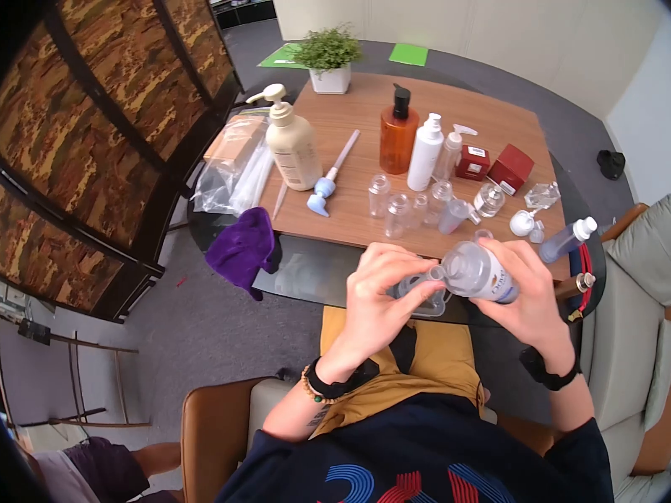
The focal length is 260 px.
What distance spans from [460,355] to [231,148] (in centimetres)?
75.7

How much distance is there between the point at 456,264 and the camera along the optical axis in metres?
0.256

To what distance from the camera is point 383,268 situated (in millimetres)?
271

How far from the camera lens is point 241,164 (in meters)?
0.539

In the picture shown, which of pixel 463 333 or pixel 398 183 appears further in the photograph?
pixel 463 333

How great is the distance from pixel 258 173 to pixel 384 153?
0.906 ft

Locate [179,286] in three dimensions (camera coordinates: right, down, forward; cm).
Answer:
(-82.2, 18.4, 116.4)

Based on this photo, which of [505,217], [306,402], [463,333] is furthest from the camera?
[463,333]

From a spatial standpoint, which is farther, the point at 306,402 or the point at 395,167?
the point at 395,167

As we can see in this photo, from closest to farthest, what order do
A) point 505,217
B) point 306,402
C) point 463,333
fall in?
point 306,402
point 505,217
point 463,333

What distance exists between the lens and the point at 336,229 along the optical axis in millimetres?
483

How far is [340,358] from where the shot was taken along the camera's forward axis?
0.286m

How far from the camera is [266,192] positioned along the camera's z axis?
0.524m

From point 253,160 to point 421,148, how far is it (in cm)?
36.4

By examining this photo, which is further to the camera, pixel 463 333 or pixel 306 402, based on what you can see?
pixel 463 333

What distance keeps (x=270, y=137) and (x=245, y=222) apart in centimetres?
18.6

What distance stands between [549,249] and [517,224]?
0.091m

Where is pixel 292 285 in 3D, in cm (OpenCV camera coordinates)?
(-14.2, 11.2, 83.1)

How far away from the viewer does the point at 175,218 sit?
49.74 inches

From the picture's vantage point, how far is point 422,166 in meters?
0.427

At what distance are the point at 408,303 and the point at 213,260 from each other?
16.37 inches

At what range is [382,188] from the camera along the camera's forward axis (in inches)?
16.04

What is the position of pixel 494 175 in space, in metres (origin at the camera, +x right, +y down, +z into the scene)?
(0.350, -0.170, 0.475)
